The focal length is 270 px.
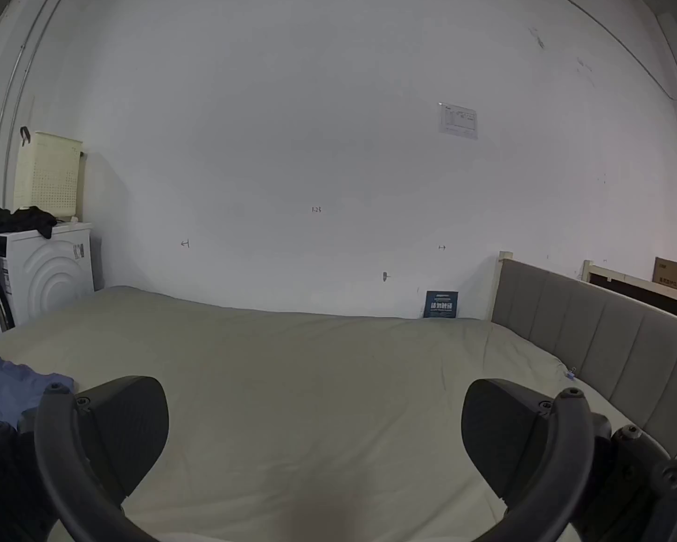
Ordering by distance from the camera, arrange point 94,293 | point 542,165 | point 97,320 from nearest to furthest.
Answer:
point 97,320
point 94,293
point 542,165

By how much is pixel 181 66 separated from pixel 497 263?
6.461 feet

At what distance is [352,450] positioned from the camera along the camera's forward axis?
1.480ft

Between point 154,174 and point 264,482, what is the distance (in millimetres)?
1385

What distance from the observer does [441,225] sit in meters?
1.198

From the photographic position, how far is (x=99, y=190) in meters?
1.060

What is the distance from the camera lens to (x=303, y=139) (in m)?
1.090

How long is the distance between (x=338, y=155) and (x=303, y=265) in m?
0.528

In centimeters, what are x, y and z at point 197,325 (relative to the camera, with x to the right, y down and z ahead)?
(-52.3, 21.2, 88.6)

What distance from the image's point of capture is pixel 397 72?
103.5cm

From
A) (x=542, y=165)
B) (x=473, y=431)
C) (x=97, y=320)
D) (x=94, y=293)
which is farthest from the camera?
(x=542, y=165)

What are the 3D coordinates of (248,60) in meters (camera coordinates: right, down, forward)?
(-0.430, -1.040, 0.984)

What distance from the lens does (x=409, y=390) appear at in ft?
2.164

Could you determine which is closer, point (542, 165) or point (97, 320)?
point (97, 320)

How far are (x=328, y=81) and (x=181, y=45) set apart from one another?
0.900m

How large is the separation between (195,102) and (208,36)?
1.397 ft

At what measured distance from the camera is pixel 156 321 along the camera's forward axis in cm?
84.3

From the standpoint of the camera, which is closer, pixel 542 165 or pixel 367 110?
pixel 367 110

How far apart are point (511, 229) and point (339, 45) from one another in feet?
4.249

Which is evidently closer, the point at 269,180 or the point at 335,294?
the point at 269,180

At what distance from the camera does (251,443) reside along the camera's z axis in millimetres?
434

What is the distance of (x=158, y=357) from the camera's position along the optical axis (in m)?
0.638

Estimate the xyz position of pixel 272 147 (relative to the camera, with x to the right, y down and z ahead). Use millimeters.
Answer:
(-294, -560, 1089)
